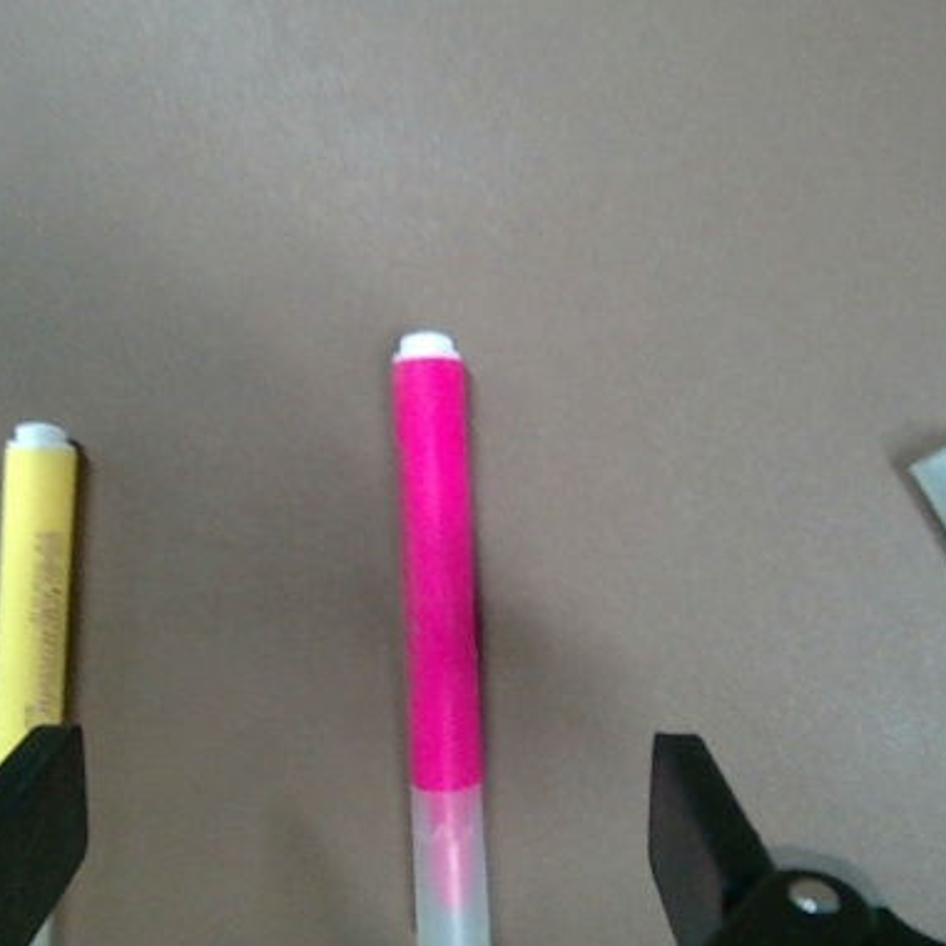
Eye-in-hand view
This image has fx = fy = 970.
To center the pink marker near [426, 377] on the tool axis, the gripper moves nine millimetres to the right and sixty-nine millimetres up.
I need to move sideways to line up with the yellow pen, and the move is eighty millimetres to the left.
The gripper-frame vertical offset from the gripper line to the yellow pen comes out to forty-nine millimetres up.
